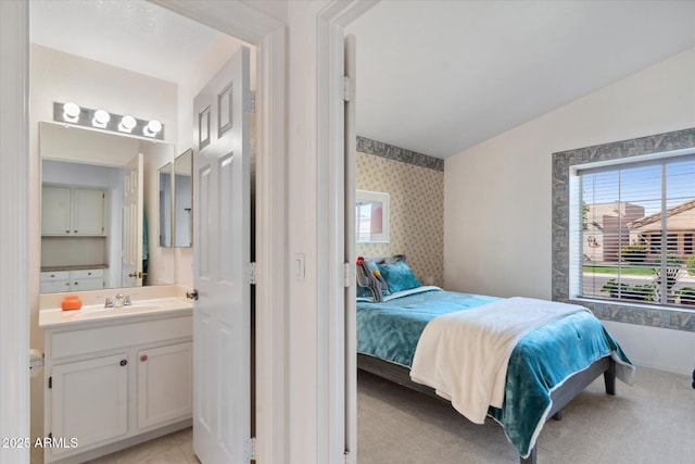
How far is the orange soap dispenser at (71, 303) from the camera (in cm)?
215.2
